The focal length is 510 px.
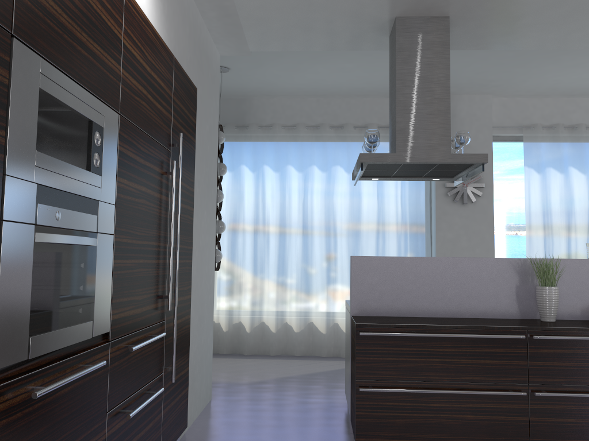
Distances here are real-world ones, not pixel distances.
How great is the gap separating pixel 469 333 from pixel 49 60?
282cm

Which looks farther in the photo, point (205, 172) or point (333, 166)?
point (333, 166)

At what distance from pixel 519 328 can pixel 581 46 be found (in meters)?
2.81

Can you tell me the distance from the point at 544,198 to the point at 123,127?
5.98m

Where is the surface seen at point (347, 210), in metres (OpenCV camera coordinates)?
(0.71, -0.13, 6.78)

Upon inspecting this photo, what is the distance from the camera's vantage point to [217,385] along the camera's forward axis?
511 centimetres

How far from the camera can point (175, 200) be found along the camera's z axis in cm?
316

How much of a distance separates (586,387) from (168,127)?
307cm

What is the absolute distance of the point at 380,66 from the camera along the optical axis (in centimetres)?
585

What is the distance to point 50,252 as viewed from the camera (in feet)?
5.57

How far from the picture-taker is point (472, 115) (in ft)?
22.2

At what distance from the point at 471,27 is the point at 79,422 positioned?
13.1ft

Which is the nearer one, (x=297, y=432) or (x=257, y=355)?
(x=297, y=432)

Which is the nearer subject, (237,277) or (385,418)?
(385,418)

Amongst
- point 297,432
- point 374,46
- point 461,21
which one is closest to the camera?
point 297,432

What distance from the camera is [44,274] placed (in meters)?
1.66

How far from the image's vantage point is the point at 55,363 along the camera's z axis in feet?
5.71

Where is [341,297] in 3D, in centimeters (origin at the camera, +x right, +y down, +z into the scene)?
(63, 102, 673)

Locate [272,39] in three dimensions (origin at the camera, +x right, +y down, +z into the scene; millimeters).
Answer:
(-195, -1596, 4487)

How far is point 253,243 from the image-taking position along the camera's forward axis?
680cm

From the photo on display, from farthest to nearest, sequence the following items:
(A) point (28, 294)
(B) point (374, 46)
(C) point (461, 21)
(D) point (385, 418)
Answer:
(B) point (374, 46) > (C) point (461, 21) > (D) point (385, 418) > (A) point (28, 294)

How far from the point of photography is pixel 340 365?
6175mm

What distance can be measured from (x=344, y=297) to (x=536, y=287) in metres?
3.30
